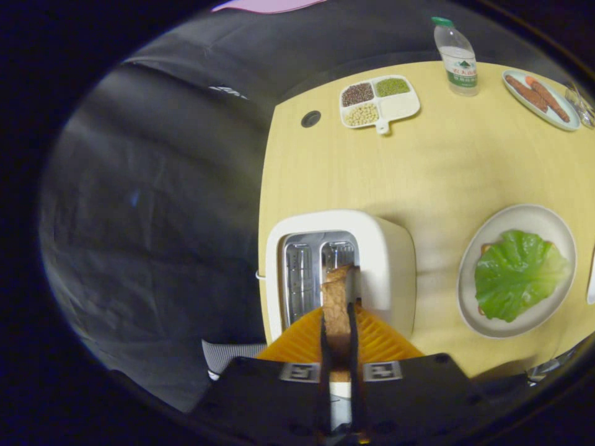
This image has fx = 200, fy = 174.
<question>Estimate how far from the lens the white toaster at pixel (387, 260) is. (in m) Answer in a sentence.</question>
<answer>Looking through the camera, the white toaster at pixel (387, 260) is about 0.126 m away.</answer>
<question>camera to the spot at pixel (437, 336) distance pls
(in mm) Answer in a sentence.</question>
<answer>In this image, the depth of the spot at pixel (437, 336) is roughly 200 mm.</answer>
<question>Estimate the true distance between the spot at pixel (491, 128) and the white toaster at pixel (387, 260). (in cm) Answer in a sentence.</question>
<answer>The Euclidean distance from the spot at pixel (491, 128) to the white toaster at pixel (387, 260) measures 33.5 cm.</answer>
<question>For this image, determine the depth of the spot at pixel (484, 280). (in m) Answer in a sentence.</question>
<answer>Looking through the camera, the spot at pixel (484, 280) is about 0.160 m away.</answer>
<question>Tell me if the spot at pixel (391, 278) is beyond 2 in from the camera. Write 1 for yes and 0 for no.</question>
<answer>1</answer>
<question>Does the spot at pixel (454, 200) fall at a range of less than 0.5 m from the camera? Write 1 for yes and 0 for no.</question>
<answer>1</answer>
